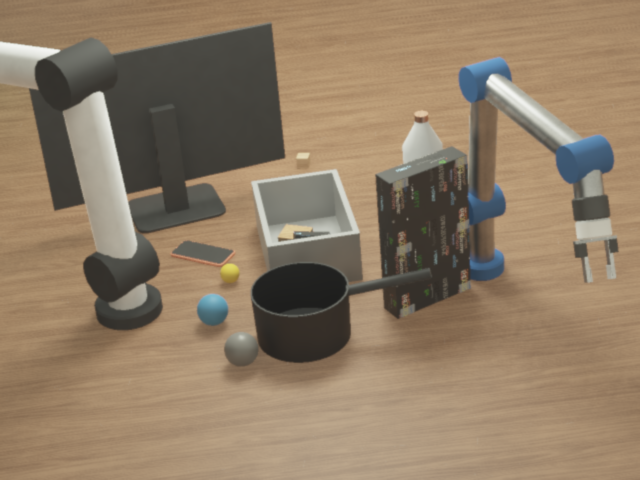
Operator: In three-dimensional space, how far apart are the point at (259,78) and the ball @ (241,349)?
Robot: 2.6 ft.
Operator: In three-dimensional space, how far apart are the point at (589,232) and the phone @ (203,253)?
Robot: 3.2 ft.
Operator: In three-dimensional space, how far apart are the point at (526,387) and the point at (221,222)?
Robot: 3.1 ft.
Operator: In three-dimensional space, how far apart are the point at (363,233) and the point at (230,187)?
Robot: 1.4 ft.
